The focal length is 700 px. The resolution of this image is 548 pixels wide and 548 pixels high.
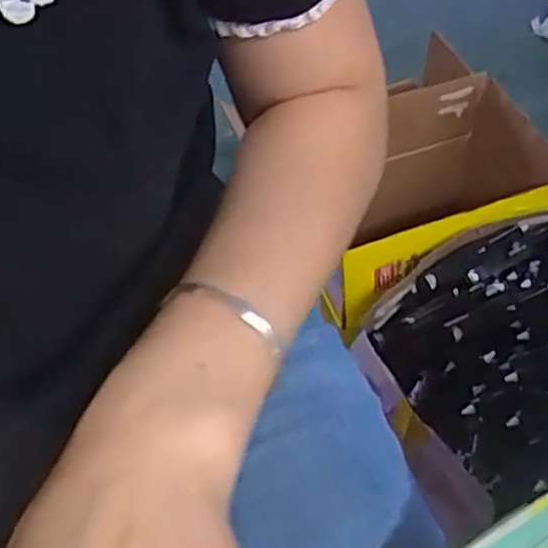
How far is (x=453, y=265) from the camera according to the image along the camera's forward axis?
2.295 feet

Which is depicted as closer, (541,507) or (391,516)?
(541,507)

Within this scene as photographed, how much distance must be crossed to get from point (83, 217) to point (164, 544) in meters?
0.107

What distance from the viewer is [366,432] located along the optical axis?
1.231 ft

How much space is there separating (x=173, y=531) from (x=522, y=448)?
1.530 feet

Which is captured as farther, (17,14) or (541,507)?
(541,507)

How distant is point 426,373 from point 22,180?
48.0 centimetres

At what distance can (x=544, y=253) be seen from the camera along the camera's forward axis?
699mm

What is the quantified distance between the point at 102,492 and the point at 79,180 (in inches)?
3.73

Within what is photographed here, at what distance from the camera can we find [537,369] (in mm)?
622

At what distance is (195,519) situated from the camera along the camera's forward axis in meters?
0.212

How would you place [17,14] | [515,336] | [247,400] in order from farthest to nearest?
[515,336], [247,400], [17,14]

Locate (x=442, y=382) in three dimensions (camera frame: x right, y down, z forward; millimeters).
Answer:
(152, 97, 624)

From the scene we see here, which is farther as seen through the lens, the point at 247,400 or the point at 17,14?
the point at 247,400

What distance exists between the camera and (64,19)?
200 mm

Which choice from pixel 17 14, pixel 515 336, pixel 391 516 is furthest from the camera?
pixel 515 336

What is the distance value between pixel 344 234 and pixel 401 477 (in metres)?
0.132

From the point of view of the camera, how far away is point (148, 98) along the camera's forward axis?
231 millimetres

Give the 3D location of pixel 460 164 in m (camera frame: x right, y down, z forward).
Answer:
(0.279, -0.163, 1.018)

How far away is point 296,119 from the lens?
30.9 cm

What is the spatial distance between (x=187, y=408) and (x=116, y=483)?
1.22 inches

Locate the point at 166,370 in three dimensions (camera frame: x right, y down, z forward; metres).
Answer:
(-0.034, 0.032, 0.242)

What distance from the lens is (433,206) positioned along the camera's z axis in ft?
3.504
